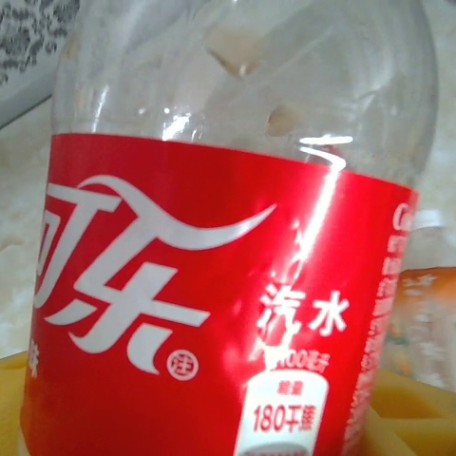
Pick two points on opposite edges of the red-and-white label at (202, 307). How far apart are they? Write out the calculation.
Actual span: about 5.3 cm
Endpoints: (36, 292), (378, 324)
Span in the image = sqrt((378 - 36)^2 + (324 - 292)^2) = 343 px
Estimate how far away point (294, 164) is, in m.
0.05
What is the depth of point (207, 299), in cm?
4.9
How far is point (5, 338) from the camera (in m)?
0.33
